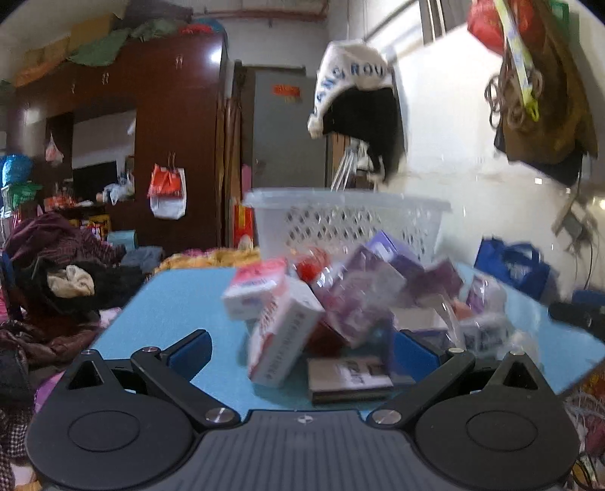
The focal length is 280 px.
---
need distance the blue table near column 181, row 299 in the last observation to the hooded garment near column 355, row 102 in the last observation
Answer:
4.5 feet
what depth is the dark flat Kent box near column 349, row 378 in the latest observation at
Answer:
0.6 feet
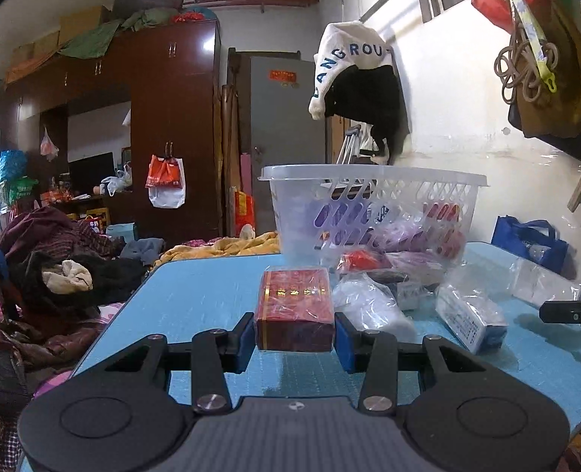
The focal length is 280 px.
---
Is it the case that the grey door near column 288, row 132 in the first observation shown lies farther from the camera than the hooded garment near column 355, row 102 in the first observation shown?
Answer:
yes
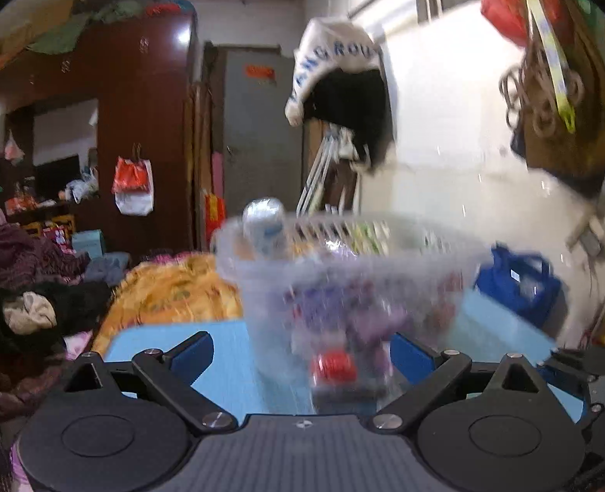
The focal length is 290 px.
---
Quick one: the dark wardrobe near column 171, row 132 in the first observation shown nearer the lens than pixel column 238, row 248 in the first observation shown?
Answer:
yes
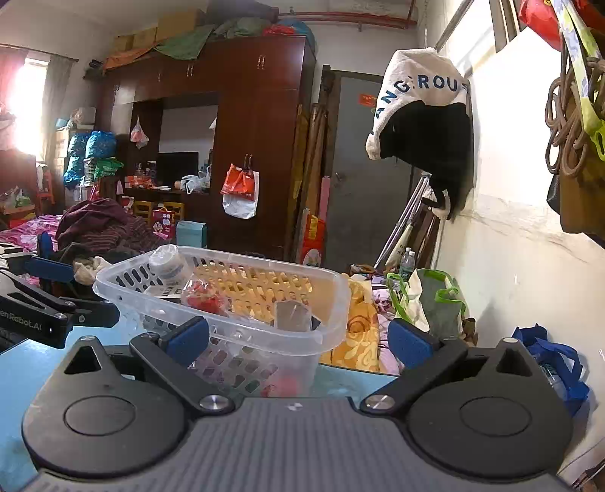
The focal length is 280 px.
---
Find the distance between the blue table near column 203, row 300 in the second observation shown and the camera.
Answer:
0.9 feet
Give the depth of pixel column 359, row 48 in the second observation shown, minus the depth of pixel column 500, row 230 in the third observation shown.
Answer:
1.6 feet
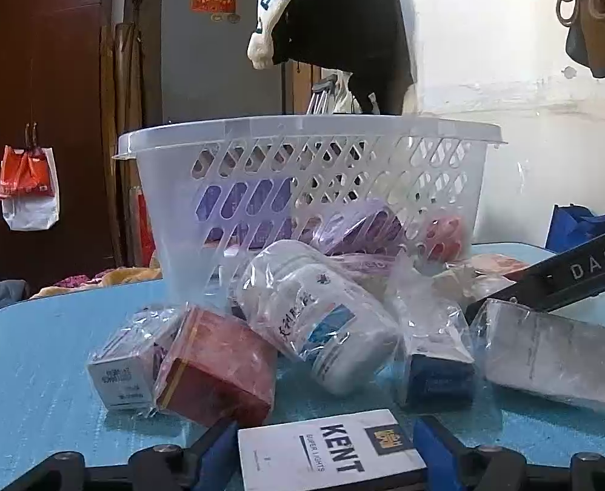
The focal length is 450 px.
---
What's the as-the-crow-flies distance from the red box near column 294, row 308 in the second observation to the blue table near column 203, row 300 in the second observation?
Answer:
0.5 feet
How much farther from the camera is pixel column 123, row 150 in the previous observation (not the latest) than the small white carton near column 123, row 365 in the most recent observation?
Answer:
8.0 feet
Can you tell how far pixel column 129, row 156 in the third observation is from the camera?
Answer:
6.3 feet
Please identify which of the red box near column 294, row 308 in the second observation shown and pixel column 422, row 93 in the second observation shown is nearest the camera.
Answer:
the red box near column 294, row 308 in the second observation shown
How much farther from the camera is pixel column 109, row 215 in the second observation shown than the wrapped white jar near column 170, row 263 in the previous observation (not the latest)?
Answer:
6.2 feet
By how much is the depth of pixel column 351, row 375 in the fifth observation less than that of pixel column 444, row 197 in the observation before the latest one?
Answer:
3.3 feet
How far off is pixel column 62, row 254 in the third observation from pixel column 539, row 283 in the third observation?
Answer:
6.1 feet
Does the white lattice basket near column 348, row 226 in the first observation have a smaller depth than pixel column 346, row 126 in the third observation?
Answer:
yes
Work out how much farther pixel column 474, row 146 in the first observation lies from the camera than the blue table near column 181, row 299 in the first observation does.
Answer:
1.6 feet
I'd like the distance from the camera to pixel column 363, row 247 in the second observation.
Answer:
1.0 feet
